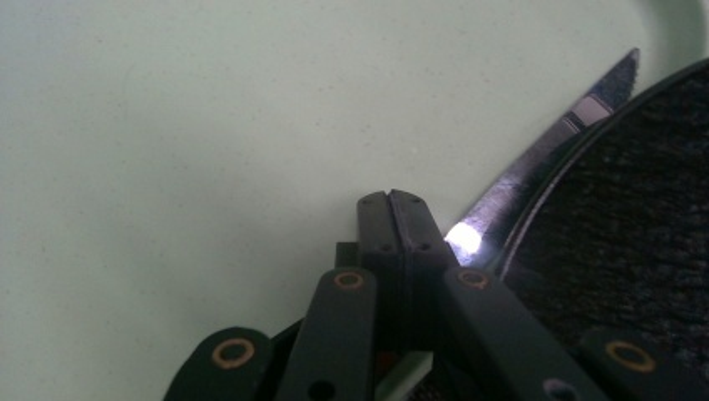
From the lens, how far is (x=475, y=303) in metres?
0.063

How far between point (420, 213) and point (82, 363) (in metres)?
0.116

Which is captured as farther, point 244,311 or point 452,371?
point 244,311

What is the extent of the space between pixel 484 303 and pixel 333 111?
7.9 centimetres

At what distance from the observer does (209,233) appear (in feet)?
0.381

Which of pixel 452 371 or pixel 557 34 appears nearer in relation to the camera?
pixel 452 371

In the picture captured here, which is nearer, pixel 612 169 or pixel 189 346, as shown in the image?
pixel 612 169

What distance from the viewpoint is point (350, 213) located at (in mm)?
115

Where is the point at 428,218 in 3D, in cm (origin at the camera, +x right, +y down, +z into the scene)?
(1.8, 0.4, 8.6)

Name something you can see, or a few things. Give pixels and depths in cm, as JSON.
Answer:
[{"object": "table knife", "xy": [552, 146], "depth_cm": 11.4}, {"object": "dark plate", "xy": [627, 243], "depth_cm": 9.4}]

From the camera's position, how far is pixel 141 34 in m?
0.126

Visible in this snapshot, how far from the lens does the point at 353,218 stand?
0.115 meters

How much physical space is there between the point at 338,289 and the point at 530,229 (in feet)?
0.173

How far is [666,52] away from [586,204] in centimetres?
6.3

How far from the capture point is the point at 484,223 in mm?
112

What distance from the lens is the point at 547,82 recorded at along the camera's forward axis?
11.6cm

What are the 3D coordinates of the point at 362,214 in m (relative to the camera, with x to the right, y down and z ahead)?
(0.002, 0.004, 0.088)

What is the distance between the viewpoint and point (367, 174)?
116mm
